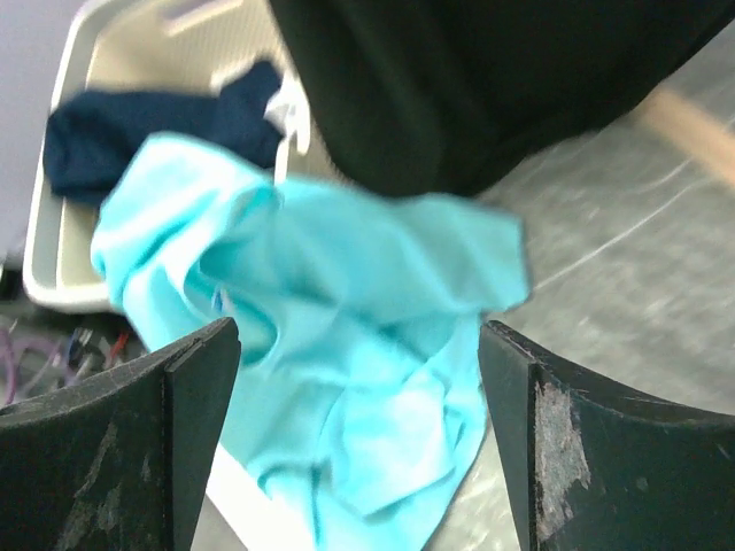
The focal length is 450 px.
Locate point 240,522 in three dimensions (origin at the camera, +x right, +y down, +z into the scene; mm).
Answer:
(-137, 253, 452)

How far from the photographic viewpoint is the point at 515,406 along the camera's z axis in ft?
0.369

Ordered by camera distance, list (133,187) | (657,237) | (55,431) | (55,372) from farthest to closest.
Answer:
(55,372)
(657,237)
(133,187)
(55,431)

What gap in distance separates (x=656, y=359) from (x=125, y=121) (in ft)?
1.763

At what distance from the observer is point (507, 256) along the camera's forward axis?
435 mm

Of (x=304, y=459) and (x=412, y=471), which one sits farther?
(x=304, y=459)

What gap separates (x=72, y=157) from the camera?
1.415 ft

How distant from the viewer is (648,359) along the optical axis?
38.1 cm

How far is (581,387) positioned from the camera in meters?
0.086

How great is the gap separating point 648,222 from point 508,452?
38.3cm

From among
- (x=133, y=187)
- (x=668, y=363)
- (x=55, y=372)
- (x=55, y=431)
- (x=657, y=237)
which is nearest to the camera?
(x=55, y=431)

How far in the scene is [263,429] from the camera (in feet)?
1.406

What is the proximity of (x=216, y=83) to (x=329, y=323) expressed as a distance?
0.395 m

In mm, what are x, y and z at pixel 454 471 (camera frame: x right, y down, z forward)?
(68, 173, 390)

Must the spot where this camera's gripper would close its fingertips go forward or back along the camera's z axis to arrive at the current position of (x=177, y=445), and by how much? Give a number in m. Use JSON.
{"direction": "back", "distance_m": 0.047}

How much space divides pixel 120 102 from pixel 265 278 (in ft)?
0.859

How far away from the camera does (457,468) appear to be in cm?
39.2

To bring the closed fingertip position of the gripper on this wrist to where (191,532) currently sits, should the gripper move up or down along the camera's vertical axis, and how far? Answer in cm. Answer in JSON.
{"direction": "down", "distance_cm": 4.8}

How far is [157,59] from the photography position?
0.567m

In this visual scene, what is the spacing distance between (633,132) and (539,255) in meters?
0.159

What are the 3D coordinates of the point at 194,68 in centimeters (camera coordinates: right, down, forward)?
(-24.0, -27.0, 59.2)

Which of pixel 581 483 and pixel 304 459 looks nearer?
pixel 581 483

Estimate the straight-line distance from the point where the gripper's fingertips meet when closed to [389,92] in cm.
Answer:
17.7

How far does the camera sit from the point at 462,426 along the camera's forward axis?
15.92 inches

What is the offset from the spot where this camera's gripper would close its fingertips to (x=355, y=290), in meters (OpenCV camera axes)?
(-0.015, -0.001, 0.245)

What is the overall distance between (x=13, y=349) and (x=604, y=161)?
815 mm
